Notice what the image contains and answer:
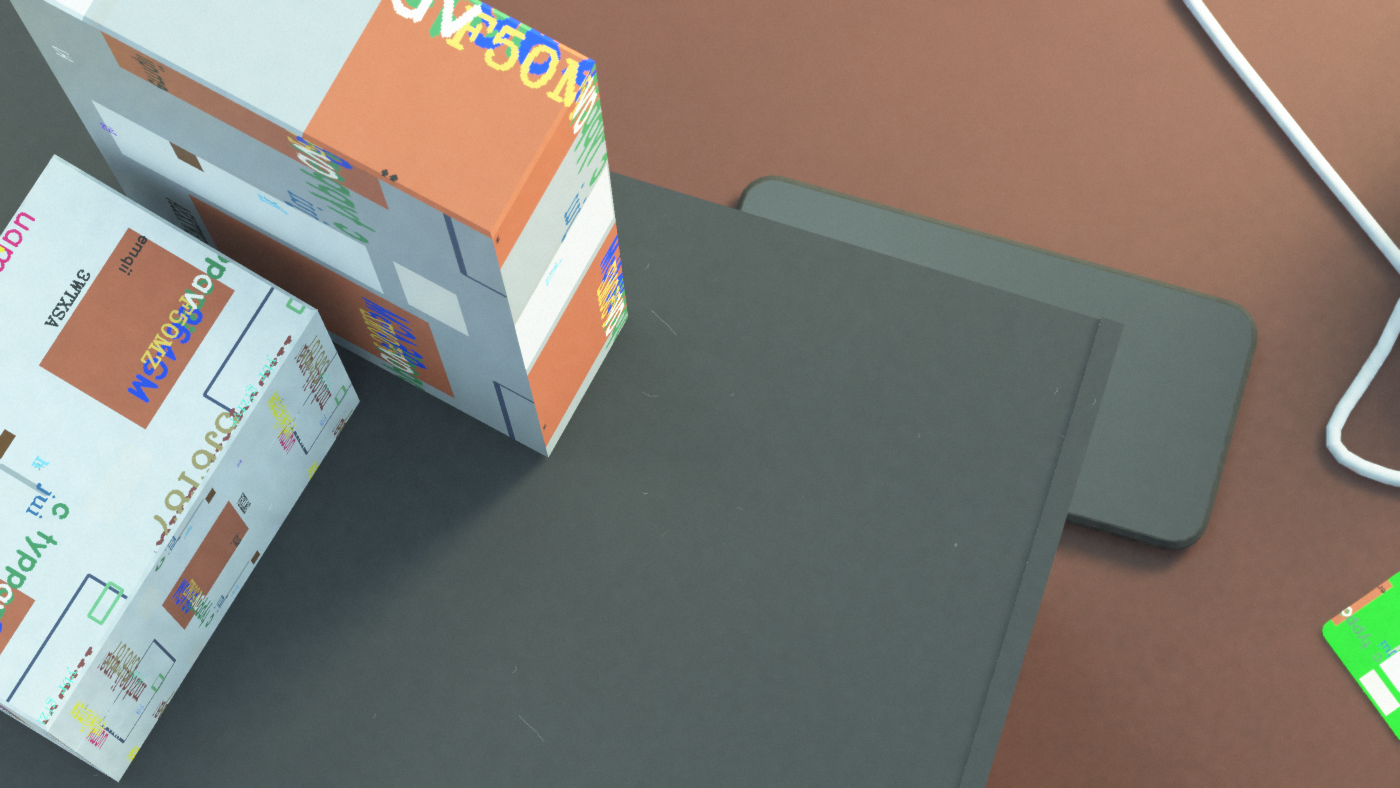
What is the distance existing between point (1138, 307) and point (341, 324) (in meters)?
0.404

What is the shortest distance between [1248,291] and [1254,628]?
102mm

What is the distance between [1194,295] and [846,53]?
130mm

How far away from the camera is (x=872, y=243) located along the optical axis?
46.00 inches

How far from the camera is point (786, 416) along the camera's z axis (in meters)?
0.839

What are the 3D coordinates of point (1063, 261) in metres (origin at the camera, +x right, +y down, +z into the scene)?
(0.109, -0.040, 1.167)

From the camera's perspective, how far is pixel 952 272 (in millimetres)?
1166

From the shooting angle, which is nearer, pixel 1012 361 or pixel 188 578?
pixel 188 578

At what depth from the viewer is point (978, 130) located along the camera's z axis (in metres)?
1.184

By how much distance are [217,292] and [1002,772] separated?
0.447m

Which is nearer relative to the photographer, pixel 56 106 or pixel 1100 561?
pixel 56 106

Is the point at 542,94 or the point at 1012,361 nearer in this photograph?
the point at 542,94

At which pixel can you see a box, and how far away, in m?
(138, 454), 0.750 m

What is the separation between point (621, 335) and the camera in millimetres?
843

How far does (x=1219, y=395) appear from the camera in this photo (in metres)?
1.157

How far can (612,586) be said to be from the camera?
0.831 meters

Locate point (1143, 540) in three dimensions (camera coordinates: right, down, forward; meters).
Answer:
(0.131, 0.043, 1.150)

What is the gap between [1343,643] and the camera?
114.9cm
